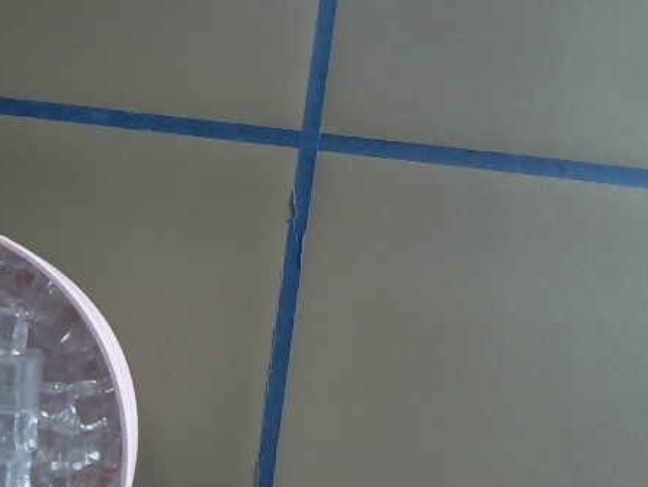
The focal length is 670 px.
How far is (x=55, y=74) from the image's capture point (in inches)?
15.06

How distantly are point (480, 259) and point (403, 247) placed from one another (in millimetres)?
42

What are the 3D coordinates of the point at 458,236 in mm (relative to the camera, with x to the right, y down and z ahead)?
(74, -4, 375)

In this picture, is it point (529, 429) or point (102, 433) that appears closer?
point (102, 433)

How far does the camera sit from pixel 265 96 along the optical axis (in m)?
0.380

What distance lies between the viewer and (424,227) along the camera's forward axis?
1.231 feet

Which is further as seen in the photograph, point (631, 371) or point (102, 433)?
point (631, 371)

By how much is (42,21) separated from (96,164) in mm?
92

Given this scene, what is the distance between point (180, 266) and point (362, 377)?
119 mm

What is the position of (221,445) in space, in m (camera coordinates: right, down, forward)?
(-0.057, 0.113, 0.372)

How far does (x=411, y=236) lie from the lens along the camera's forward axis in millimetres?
375

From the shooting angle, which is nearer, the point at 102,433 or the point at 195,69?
the point at 102,433

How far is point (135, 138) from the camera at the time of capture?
38.0cm

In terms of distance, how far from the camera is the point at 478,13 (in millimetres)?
379

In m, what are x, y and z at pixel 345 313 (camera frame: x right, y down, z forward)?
(0.012, 0.039, 0.374)

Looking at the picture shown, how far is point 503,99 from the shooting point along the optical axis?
1.237 ft

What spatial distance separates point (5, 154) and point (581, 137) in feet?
1.071

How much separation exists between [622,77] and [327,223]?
0.179 m

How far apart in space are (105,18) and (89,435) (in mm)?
233

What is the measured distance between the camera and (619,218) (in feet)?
1.225

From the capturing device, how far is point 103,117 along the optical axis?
0.381 m
